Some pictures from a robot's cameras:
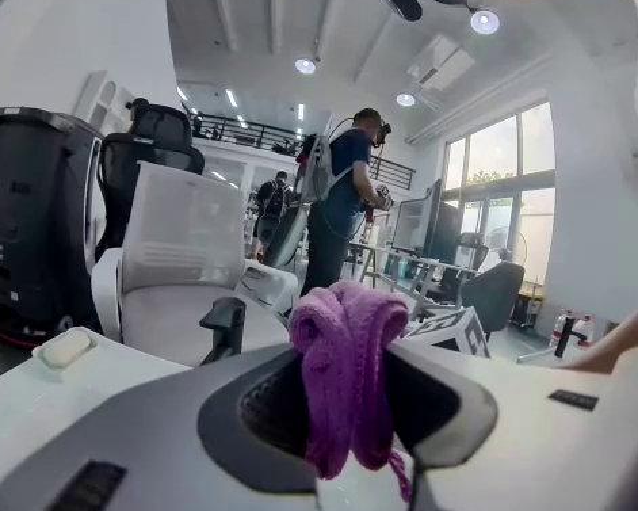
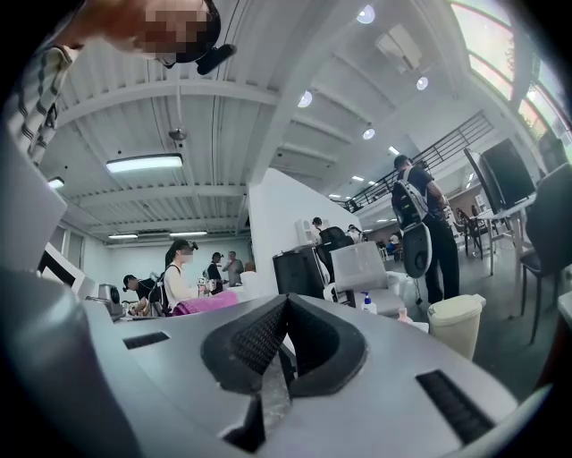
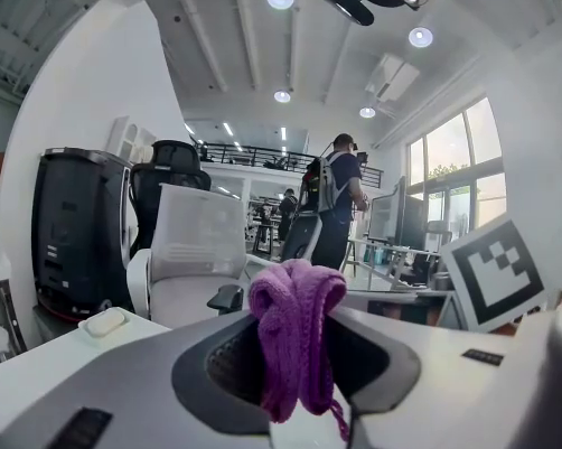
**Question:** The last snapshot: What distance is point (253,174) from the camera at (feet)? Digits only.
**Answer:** 18.5

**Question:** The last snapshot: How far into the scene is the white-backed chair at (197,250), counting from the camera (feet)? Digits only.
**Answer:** 2.6

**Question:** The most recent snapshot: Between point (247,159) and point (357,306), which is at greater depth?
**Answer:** point (247,159)

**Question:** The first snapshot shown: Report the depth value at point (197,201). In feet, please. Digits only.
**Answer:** 2.5

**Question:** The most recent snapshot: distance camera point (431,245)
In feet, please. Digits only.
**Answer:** 11.4

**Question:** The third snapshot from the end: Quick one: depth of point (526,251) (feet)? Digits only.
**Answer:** 8.5

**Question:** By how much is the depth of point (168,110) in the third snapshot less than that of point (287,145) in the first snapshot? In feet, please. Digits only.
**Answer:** 10.5

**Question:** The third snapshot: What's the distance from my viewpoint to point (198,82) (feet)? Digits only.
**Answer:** 15.4

